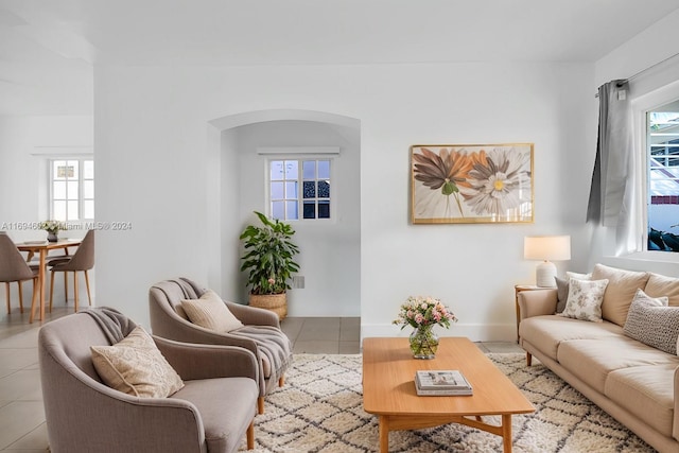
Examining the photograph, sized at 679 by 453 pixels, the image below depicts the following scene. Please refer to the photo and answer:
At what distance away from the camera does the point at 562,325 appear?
3.38 meters

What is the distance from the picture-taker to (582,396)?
3100 mm

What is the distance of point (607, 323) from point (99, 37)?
4.60 m

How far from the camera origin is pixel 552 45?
4.06m

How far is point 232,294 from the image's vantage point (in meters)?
5.57

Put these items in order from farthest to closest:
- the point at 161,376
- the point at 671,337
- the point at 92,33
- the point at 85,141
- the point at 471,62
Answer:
the point at 85,141, the point at 471,62, the point at 92,33, the point at 671,337, the point at 161,376

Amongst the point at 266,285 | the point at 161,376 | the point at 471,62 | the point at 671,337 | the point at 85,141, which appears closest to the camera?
the point at 161,376

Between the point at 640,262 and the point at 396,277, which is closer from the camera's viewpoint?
the point at 640,262

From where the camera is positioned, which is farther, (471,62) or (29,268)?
(29,268)

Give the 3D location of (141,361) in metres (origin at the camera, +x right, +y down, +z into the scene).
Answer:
(-0.88, 0.60, 2.08)

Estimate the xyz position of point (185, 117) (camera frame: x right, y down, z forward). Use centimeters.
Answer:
(-153, -108, 462)

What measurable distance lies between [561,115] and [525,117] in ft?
1.16

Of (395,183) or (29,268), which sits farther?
(29,268)

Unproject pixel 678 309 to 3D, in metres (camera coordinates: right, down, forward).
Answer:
(2.00, 0.49, 2.75)

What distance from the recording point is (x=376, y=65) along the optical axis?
453 cm

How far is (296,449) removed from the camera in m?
2.40

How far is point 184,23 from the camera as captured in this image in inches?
142

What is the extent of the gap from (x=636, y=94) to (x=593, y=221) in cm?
116

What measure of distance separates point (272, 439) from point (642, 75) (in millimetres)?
3895

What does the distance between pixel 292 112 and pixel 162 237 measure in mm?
1780

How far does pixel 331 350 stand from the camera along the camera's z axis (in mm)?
4293

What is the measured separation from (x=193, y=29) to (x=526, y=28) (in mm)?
2636

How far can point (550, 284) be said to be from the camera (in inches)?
164
